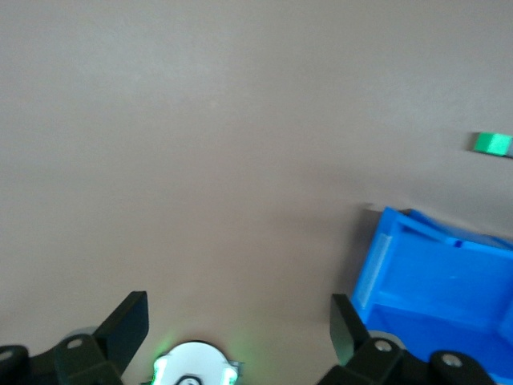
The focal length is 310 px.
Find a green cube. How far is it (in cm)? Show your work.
Position in the image: (490, 143)
Edge pixels: (491, 154), (495, 133)
Apparent size = √((495 − 491)² + (154 − 133)²) = 21 px
True size ≈ 3.7 cm
Distance = focal length × true size / apparent size = 310 × 3.7 / 21 = 54.6 cm
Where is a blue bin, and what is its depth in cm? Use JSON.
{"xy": [435, 284], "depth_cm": 63.6}
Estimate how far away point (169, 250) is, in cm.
64.3
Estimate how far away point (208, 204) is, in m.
0.62
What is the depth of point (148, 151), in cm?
59.5
